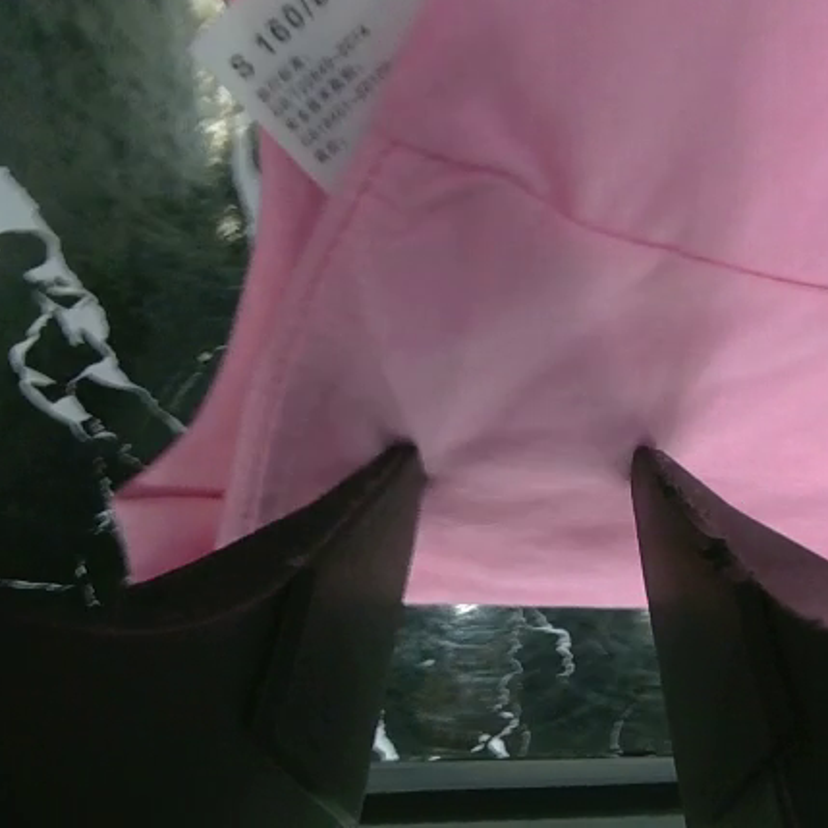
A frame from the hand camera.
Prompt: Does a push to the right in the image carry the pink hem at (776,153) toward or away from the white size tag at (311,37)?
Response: Away from.

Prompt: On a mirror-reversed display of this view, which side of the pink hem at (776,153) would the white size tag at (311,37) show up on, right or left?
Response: Right.

